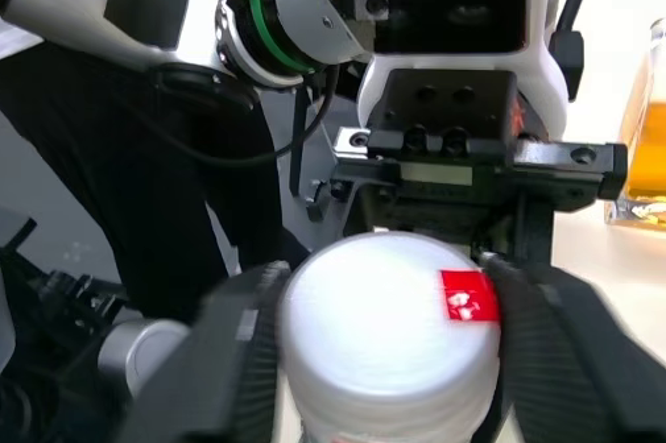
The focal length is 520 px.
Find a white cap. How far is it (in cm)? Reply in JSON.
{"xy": [388, 317], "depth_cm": 8.6}
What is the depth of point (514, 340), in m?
0.09
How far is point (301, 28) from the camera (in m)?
0.24
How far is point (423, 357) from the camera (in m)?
0.08
